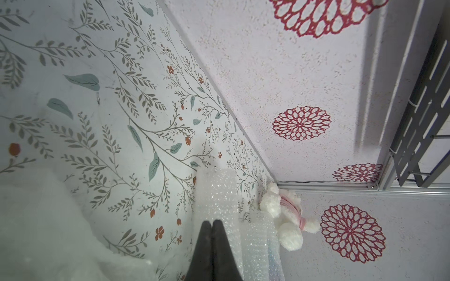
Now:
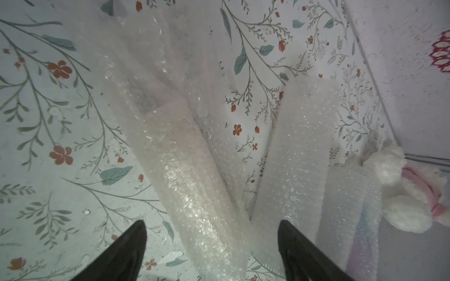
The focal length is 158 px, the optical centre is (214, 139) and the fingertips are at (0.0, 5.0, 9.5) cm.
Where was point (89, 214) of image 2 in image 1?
out of view
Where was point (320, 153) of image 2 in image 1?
[233, 225]
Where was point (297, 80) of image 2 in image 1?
[204, 163]
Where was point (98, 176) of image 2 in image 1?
out of view
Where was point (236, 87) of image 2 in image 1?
[152, 191]
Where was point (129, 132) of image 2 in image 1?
out of view
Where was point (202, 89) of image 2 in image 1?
[114, 210]
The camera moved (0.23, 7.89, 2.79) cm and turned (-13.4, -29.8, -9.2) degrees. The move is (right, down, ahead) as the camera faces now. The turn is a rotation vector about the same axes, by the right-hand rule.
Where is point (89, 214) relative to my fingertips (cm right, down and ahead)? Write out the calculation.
Match in image 1: out of view, so can't triangulate
Depth by eye ≈ 17.1 cm
Right of the camera ≈ -13.5 cm
Down from the camera ≈ 7.7 cm
Offset = (right, down, depth) − fingertips = (-13.5, 7.7, 17.1) − (0.0, 5.0, 9.5) = (-13.5, 2.7, 7.6) cm
Between the fingers? no
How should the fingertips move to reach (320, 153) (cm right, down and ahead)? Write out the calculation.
Match in image 1: (233, 225)
Lens distortion: small
Without the rotation = (233, 225) rotated by (13.4, 29.8, 9.2) degrees = (310, 202)
Shift in y = 202 − 153 = 49 px
Pixels from centre = 202 − 139 = 63 px
Depth = (focal length × move down − pixels from centre × move ahead) / shift = (158 × 7.89 − 63 × 2.79) / 49 = (1246.62 − 175.77) / 49 = 1070.85 / 49 = 21.9 cm
Right of the camera ≈ 14.9 cm
Down from the camera ≈ 1.8 cm
Offset = (right, down, depth) − fingertips = (14.9, 1.8, 21.9) − (0.0, 5.0, 9.5) = (14.9, -3.2, 12.4) cm
Between the fingers? no
